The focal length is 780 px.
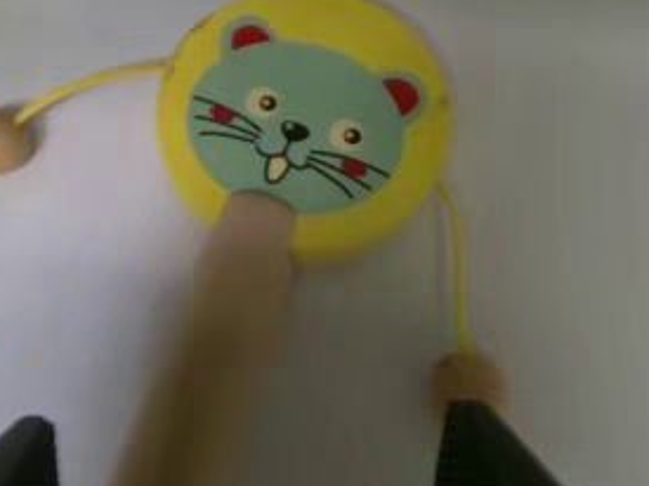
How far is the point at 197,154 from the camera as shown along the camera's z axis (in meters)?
0.135

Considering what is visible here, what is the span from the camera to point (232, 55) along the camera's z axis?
0.462 feet

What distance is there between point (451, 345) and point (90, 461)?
66 mm

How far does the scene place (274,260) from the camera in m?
0.131

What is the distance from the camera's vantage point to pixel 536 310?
0.144 meters

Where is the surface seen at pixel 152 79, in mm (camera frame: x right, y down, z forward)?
(-35, -33, 150)

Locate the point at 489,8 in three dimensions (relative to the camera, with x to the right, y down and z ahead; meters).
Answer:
(0.032, -0.047, 0.159)

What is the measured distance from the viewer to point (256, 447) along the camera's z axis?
0.440 ft

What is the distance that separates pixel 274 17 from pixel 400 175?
0.127 ft

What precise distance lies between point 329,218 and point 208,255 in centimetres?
2.2

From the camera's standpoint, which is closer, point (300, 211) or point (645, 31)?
point (300, 211)

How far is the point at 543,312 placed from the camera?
0.144 meters

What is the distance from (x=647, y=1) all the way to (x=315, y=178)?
78 millimetres

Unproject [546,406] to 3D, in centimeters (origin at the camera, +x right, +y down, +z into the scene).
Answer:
(3.6, 2.7, 14.0)

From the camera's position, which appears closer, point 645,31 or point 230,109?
point 230,109

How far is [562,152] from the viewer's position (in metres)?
0.152

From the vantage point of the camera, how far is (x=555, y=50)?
0.157 meters

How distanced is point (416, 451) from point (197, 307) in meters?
0.044

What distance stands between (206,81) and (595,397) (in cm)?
8.6

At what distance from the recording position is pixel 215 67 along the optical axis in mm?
140
